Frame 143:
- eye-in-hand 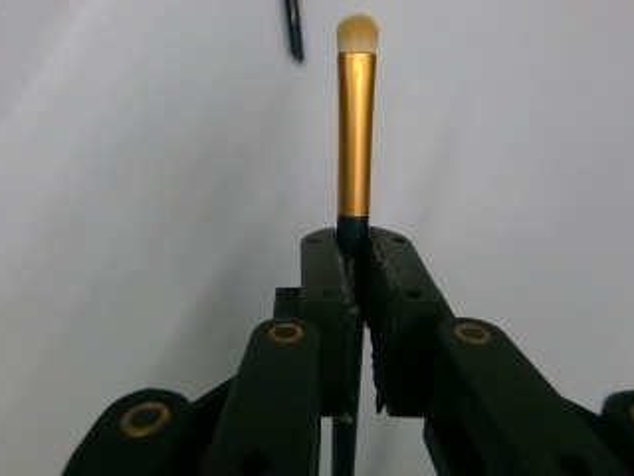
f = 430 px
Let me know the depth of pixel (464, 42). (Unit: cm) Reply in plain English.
17.0 centimetres from the camera.
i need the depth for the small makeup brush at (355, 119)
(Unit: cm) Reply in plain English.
The small makeup brush at (355, 119) sits about 8.3 centimetres away.
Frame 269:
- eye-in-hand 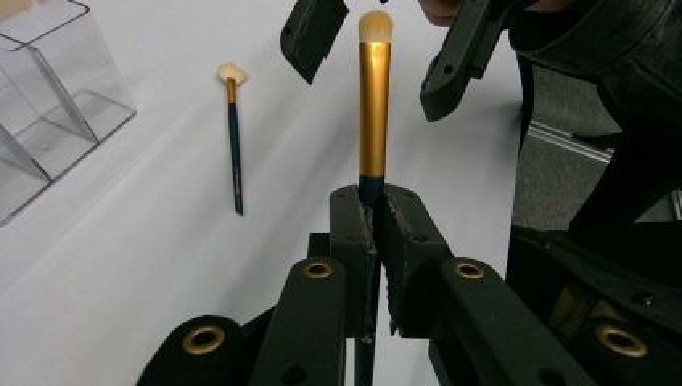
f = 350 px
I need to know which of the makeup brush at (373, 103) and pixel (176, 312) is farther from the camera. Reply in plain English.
pixel (176, 312)
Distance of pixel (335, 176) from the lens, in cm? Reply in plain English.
27.6 centimetres.
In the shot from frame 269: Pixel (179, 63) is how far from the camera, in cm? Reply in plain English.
33.0 centimetres.
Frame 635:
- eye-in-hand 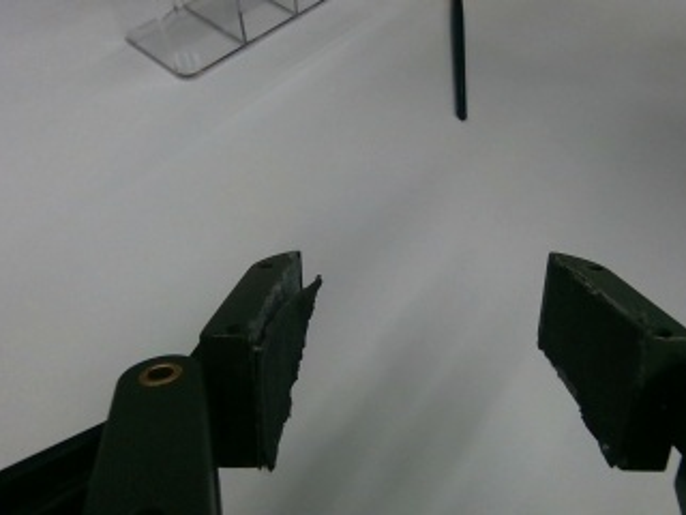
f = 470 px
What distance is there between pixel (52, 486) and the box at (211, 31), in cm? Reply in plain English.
roughly 26.8 centimetres
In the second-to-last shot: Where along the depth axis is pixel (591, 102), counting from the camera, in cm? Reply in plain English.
I'd estimate 147.3 centimetres.
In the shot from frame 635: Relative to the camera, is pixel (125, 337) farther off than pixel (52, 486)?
Yes
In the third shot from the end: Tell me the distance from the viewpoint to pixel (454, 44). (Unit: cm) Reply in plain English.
That's 16.9 centimetres.
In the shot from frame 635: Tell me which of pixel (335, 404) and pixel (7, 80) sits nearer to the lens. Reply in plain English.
Pretty sure it's pixel (335, 404).
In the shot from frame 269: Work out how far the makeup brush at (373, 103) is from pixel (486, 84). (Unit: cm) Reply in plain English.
~33.3 centimetres
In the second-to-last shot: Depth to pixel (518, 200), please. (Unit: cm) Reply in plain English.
The depth is 113.3 centimetres.
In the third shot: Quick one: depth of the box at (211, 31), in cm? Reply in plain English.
It's 27.6 centimetres away.
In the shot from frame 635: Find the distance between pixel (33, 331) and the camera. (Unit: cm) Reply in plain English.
18.9 centimetres, roughly.
